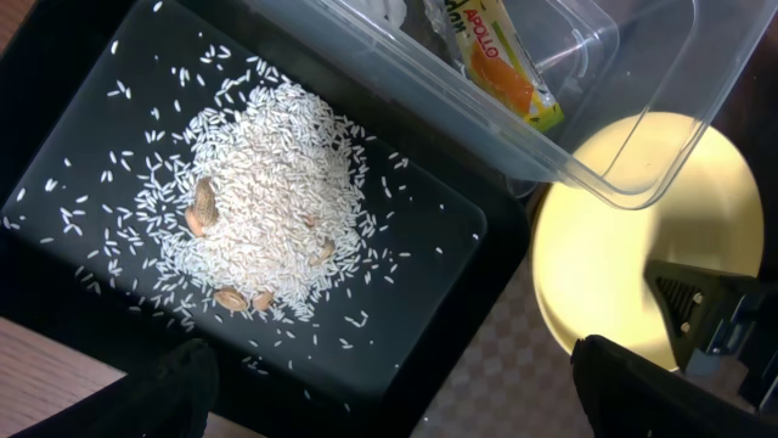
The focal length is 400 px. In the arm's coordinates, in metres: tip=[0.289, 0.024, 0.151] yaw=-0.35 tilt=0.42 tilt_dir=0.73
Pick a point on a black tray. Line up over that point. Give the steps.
Black tray: at (428, 309)
Where the gripper would land: (338, 251)
Offset right in the image ≈ 0.060 m
Offset up in the image ≈ -0.041 m
Image right, in the arm's axes = (cos(yaw), sin(yaw)) = (cos(-0.35), sin(-0.35)) = (0.939, -0.343)
Image up, in the arm's axes = (-sin(yaw), cos(yaw)) = (0.343, 0.939)
Move = offset right × image right + offset up × image up = 0.060 × (0.939, -0.343) + (-0.041) × (0.343, 0.939) = (0.042, -0.059) m
New position = tip + move = (0.289, 0.024) + (0.042, -0.059) = (0.331, -0.035) m
Distance to move = √(0.042² + (-0.059)²) = 0.072 m
Lined up already (within 0.02 m)? 0.072 ≥ 0.02, so no
